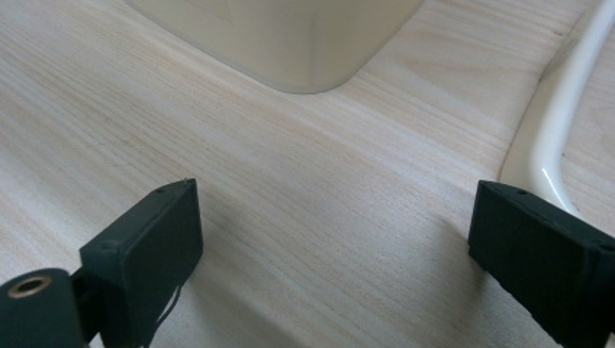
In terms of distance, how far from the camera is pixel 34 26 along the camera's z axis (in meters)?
0.151

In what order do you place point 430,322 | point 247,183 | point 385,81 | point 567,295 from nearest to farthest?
1. point 567,295
2. point 430,322
3. point 247,183
4. point 385,81

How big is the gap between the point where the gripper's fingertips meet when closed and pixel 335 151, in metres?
0.018

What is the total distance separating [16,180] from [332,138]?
0.378ft

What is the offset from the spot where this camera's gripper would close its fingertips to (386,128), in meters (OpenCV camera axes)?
(0.022, -0.026, 0.010)

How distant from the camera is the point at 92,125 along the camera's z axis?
4.87 inches

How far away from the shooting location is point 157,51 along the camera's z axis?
0.470 ft

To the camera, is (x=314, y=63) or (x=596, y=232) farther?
(x=314, y=63)

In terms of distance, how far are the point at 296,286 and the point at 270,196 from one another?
0.031 metres

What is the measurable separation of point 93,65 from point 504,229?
0.168 meters

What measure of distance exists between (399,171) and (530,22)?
11.1cm

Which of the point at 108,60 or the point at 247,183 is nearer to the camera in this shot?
the point at 247,183

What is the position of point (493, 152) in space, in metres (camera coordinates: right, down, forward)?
(0.070, -0.008, 0.116)

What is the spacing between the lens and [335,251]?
0.100 m

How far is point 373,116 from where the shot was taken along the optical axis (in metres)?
0.125

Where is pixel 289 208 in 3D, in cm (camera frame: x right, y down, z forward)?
(-0.6, 1.1, 10.7)

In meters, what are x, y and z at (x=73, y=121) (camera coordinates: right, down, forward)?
(-0.093, -0.021, 0.125)

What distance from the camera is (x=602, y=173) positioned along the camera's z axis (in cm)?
11.2

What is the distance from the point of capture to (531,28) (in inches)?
5.85

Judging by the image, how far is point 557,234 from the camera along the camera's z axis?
0.062 m

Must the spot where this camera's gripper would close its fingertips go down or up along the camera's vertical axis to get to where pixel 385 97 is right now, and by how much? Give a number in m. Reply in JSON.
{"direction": "up", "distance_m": 0.040}

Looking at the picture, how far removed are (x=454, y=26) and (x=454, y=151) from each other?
2.82 inches

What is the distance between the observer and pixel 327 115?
125 mm

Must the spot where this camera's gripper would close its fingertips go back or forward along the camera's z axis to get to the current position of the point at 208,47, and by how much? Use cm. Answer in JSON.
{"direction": "forward", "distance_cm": 2.8}

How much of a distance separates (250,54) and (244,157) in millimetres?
44

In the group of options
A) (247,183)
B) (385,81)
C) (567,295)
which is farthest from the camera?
(385,81)
